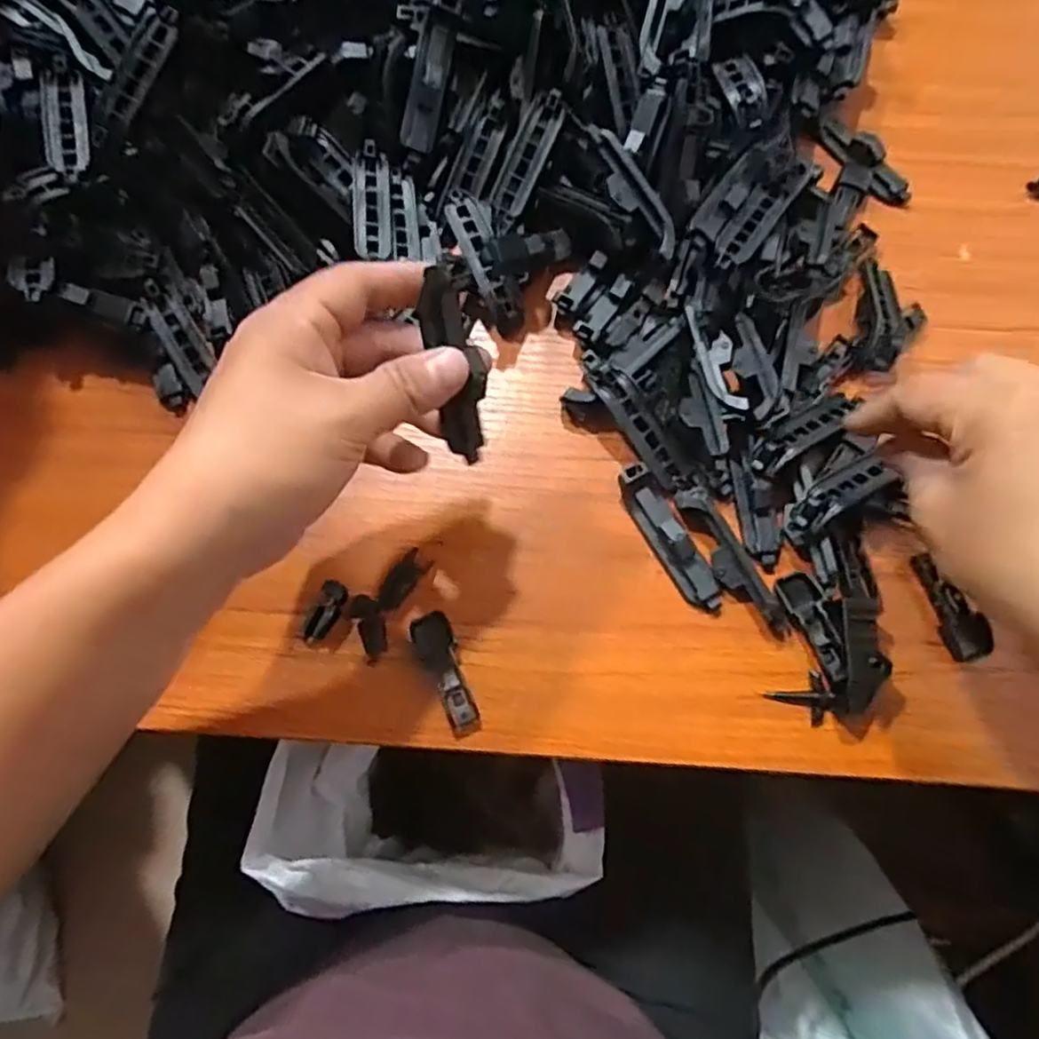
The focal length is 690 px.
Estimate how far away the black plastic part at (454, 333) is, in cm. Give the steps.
Edges: (435, 263), (477, 461)
True size ≈ 7.3 cm
Apparent size = sqrt((477 - 435)^2 + (461 - 263)^2) = 202 px
Depth = focal length * true size / apparent size = 690 * 7.3 / 202 = 24.9 cm
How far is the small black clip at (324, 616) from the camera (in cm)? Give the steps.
Edges: (340, 582), (309, 644)
True size ≈ 3.1 cm
Apparent size = sqrt((340 - 309)^2 + (644 - 582)^2) = 69 px
Depth = focal length * true size / apparent size = 690 * 3.1 / 69 = 31.0 cm
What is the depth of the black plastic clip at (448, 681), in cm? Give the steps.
Edges: (423, 614), (464, 737)
True size ≈ 5.8 cm
Apparent size = sqrt((464 - 423)^2 + (737 - 614)^2) = 130 px
Depth = focal length * true size / apparent size = 690 * 5.8 / 130 = 30.8 cm
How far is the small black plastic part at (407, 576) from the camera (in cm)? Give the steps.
Edges: (421, 553), (379, 609)
True size ≈ 3.3 cm
Apparent size = sqrt((421 - 379)^2 + (609 - 553)^2) = 70 px
Depth = focal length * true size / apparent size = 690 * 3.3 / 70 = 32.5 cm
